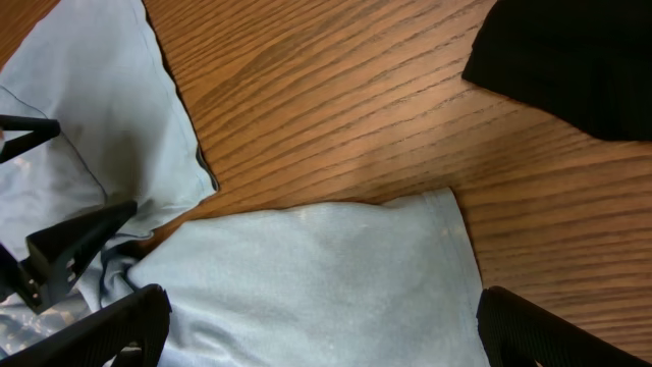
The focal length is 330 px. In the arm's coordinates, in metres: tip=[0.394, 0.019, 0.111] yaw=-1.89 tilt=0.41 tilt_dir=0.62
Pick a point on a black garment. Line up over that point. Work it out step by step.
Black garment: at (562, 54)
Spot straight below the gripper: (388, 204)
Gap right in the picture ≈ 0.080 m
Gap up in the picture ≈ 0.082 m
Picture right, in the arm's axes = (cos(yaw), sin(yaw)) = (cos(-1.89), sin(-1.89)) = (-0.314, -0.949)
Picture up, in the arm's axes = (-sin(yaw), cos(yaw)) = (0.949, -0.314)
Move = gap right × picture right + gap up × picture up = 0.080 × (-0.314, -0.949) + 0.082 × (0.949, -0.314) = (0.053, -0.102) m
New position = tip + move = (0.394, 0.019) + (0.053, -0.102) = (0.447, -0.083) m
Length of the move = √(0.053² + (-0.102)²) = 0.115 m
Lined up to begin with (within 0.02 m)? 0.115 ≥ 0.02, so no
